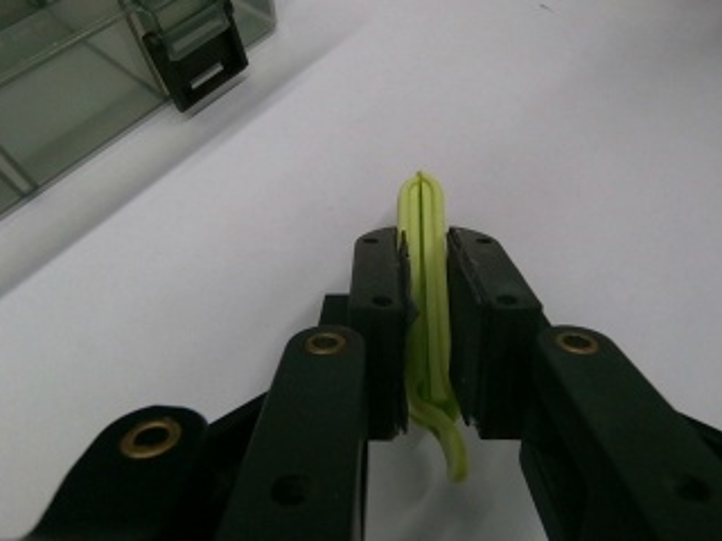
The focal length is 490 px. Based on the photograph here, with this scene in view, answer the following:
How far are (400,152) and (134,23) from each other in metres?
0.078

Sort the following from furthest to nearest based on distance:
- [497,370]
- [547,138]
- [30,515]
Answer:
[547,138] → [30,515] → [497,370]

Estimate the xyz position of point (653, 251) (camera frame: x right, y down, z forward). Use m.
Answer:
(0.081, -0.005, 0.130)

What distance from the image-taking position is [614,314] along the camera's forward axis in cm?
12.1

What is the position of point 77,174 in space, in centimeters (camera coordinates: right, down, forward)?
(-8.1, -2.8, 14.5)

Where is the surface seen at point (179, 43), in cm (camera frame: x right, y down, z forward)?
(-4.9, -6.1, 13.4)

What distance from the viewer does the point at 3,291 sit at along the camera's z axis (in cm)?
12.7

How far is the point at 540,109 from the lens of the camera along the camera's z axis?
0.510ft

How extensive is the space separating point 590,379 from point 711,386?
0.243 feet

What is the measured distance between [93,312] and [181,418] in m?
0.074

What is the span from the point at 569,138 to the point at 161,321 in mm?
129

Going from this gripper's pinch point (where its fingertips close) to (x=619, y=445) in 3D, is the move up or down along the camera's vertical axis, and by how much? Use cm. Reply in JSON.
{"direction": "down", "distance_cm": 1.7}

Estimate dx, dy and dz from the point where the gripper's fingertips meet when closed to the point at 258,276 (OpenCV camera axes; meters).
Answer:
(-0.043, -0.001, 0.017)

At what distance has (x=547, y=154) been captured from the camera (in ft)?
0.481

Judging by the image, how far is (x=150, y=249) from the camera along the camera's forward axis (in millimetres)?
132

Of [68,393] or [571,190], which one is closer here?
[68,393]

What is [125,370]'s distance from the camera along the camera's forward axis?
11.7 centimetres

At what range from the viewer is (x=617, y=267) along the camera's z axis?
0.128m

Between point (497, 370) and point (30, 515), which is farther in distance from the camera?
point (30, 515)

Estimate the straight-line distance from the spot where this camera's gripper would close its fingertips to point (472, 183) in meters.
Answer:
0.044

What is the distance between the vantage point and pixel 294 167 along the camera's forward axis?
14.5 cm

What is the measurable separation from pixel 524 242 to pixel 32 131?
13.1 cm

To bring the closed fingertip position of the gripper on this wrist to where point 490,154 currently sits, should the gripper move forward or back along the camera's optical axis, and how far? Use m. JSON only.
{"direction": "forward", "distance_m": 0.036}

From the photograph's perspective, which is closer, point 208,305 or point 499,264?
point 499,264

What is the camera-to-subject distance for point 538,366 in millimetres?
71

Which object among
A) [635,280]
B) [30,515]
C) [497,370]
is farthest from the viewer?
[635,280]
